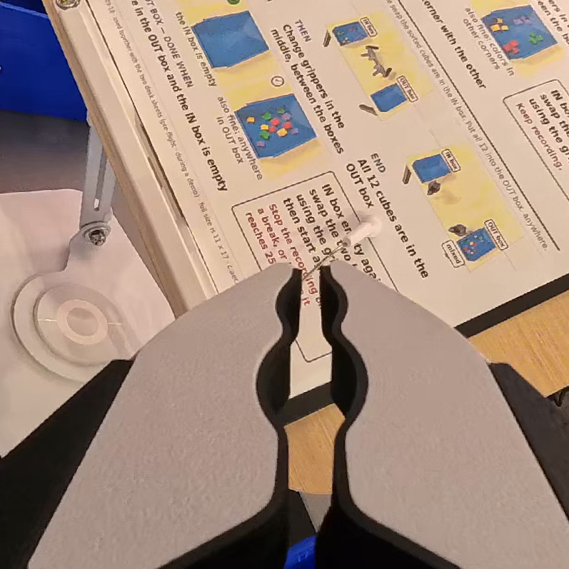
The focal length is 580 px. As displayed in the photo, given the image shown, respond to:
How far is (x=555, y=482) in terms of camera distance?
7.2 cm

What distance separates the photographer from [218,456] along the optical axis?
7.8 centimetres

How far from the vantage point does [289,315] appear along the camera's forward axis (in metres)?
0.122

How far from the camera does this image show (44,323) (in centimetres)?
37.9

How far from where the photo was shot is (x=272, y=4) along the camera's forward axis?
31.4 cm

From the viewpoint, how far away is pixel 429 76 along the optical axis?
0.969 ft

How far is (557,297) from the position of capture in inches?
10.00

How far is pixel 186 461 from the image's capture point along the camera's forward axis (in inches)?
3.03

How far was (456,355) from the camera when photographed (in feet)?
0.315
